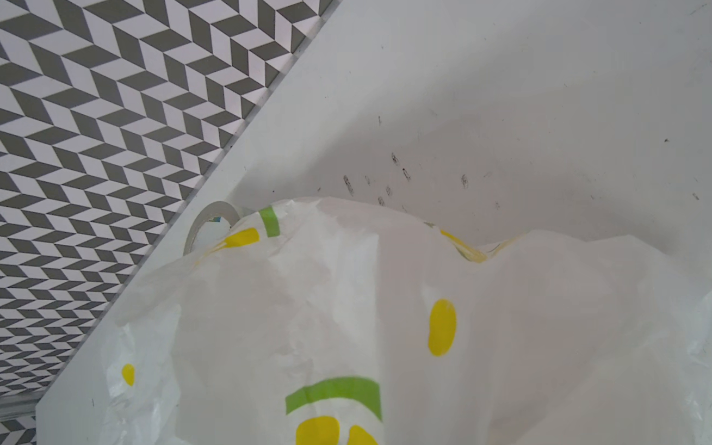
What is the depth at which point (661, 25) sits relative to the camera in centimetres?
19.4

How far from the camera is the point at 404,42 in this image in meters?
0.32

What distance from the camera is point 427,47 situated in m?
0.30

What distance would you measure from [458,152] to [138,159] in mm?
379

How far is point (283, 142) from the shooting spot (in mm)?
397

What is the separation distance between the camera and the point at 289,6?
1.301 ft

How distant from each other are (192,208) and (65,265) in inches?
7.85

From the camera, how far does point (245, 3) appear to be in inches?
15.06

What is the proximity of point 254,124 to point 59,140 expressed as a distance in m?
0.18

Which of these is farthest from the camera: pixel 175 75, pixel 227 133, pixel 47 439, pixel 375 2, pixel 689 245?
pixel 47 439

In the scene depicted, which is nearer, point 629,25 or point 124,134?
point 629,25

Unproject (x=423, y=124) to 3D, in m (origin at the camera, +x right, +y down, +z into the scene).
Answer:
(0.057, -0.072, 0.290)

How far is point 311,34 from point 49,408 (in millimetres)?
756

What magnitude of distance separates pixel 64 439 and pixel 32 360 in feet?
0.45

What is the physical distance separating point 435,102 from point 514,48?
0.07 m

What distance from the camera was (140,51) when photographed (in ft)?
1.26

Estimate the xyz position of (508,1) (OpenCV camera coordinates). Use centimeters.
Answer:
(11.2, -15.0, 26.0)

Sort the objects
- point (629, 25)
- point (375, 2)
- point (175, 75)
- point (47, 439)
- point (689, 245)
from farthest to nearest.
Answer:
point (47, 439) → point (175, 75) → point (375, 2) → point (629, 25) → point (689, 245)

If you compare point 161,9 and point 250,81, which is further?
point 250,81

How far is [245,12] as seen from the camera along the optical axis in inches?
15.32

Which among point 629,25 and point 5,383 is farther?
point 5,383

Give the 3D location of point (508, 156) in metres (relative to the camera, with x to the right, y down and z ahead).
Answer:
(0.106, -0.042, 0.240)

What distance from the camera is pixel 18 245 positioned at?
49.9 cm
